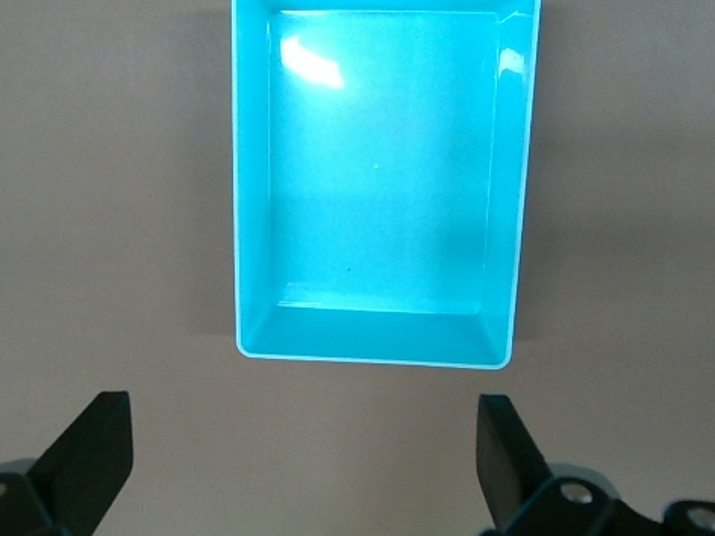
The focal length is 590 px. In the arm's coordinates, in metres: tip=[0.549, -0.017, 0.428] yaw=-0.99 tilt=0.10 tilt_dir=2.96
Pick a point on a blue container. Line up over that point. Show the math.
Blue container: pixel (382, 94)
Where the gripper would land: (361, 198)
Error right in the image ~ 0.022 m
Error up in the image ~ 0.101 m
Image right, in the arm's axes = (cos(yaw), sin(yaw)) = (cos(-0.99), sin(-0.99)) = (0.549, -0.836)
Image up, in the arm's axes = (-sin(yaw), cos(yaw)) = (0.836, 0.549)
Move = error right * image right + error up * image up = 0.022 * (0.549, -0.836) + 0.101 * (0.836, 0.549) = (0.097, 0.037) m
Target = tip + move = (0.549, -0.017) + (0.097, 0.037) = (0.646, 0.020) m
Length of the move = sqrt(0.097**2 + 0.037**2) = 0.104 m
Already lined up (within 0.02 m)? 0.104 >= 0.02, so no
